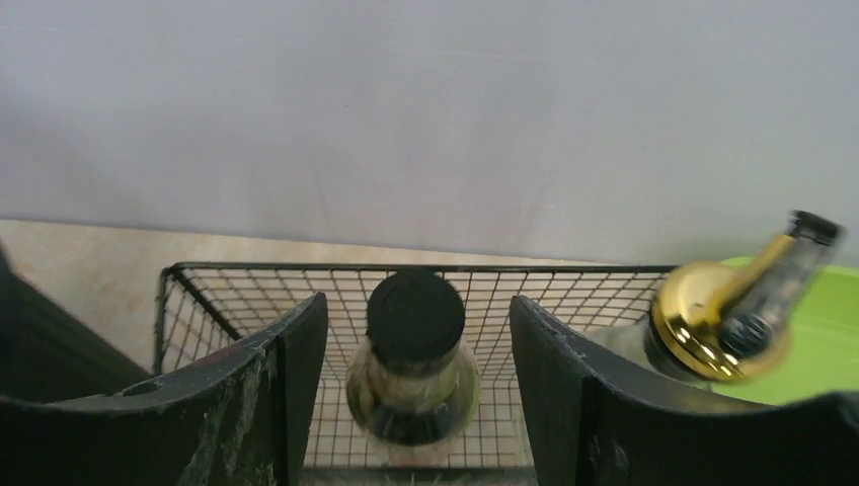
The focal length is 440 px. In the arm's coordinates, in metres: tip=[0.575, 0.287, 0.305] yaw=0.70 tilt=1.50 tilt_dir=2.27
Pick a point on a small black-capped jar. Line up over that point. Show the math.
Small black-capped jar: at (412, 380)
Spot straight below the gripper: (418, 306)
Error right in the picture ~ -0.002 m
Error up in the picture ~ -0.021 m
Picture right, in the arm's axes = (cos(yaw), sin(yaw)) = (cos(0.70), sin(0.70)) = (0.765, 0.644)
Picture up, in the arm's axes = (-sin(yaw), cos(yaw)) = (-0.644, 0.765)
Move = error right * picture right + error up * picture up = -0.002 * (0.765, 0.644) + (-0.021) * (-0.644, 0.765) = (0.012, -0.017) m
Target = tip + move = (0.575, 0.287) + (0.012, -0.017) = (0.587, 0.270) m
Distance to move = sqrt(0.012**2 + (-0.017)**2) = 0.021 m
Lined up to begin with (within 0.02 m)? 0.021 >= 0.02, so no
